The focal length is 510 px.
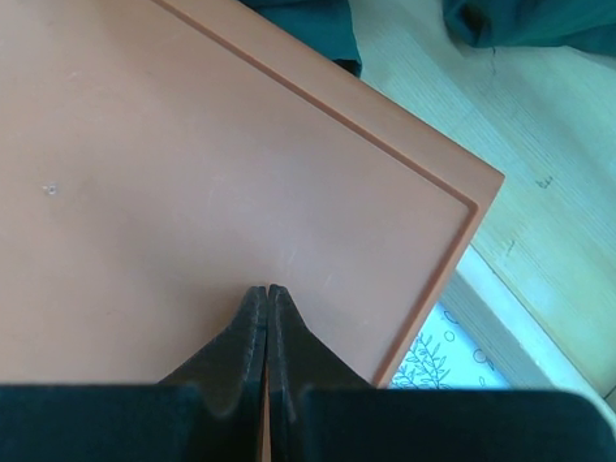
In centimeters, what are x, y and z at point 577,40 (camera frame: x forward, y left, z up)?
(33.2, -16.9, 12.0)

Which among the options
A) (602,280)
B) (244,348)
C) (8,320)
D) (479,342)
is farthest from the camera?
(602,280)

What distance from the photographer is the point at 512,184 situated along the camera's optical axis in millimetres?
326

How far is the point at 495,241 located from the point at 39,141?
0.859ft

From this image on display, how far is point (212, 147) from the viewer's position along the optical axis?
0.15 meters

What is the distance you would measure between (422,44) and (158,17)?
0.711ft

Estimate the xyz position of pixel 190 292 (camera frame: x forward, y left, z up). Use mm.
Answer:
(149, 35, -18)

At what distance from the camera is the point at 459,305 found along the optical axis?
290 millimetres

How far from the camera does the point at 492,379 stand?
31.4 cm

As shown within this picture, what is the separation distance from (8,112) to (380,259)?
0.12 m

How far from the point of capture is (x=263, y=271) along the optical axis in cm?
15.2

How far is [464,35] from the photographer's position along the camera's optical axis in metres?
0.31

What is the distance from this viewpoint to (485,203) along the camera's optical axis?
164 mm

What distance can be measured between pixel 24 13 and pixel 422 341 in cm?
25.8

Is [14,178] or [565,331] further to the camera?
[565,331]

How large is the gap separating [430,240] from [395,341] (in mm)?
33

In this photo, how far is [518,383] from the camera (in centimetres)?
30.1

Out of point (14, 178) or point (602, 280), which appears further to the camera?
point (602, 280)

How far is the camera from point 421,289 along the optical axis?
0.521 ft

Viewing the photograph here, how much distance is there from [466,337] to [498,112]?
5.59 inches

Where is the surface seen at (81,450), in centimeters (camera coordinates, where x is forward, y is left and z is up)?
(3.1, 1.4, -1.4)

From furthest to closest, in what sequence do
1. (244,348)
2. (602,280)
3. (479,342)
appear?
1. (602,280)
2. (479,342)
3. (244,348)

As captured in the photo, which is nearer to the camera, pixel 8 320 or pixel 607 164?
pixel 8 320
